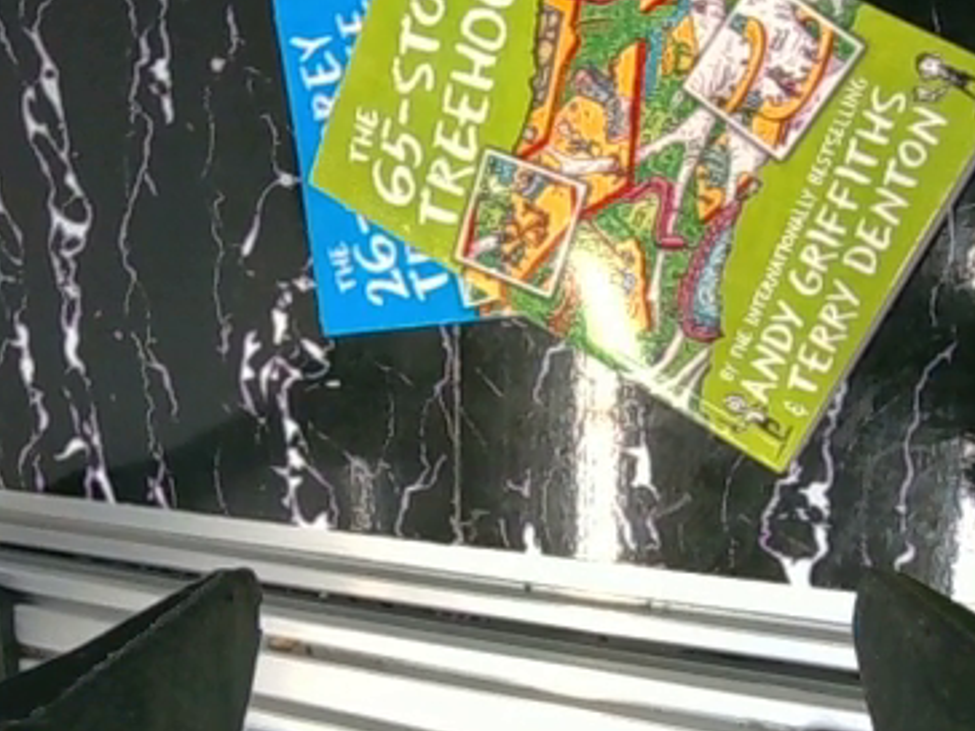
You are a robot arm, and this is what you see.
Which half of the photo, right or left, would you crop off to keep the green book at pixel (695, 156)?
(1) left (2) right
(1) left
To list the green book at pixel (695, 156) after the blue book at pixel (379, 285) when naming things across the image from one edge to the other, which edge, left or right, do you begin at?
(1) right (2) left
(2) left
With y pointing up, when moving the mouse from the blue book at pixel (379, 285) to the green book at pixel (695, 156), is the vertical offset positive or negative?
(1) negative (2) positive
(2) positive
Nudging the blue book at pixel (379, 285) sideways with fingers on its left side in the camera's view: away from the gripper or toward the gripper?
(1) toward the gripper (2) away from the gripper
(1) toward the gripper
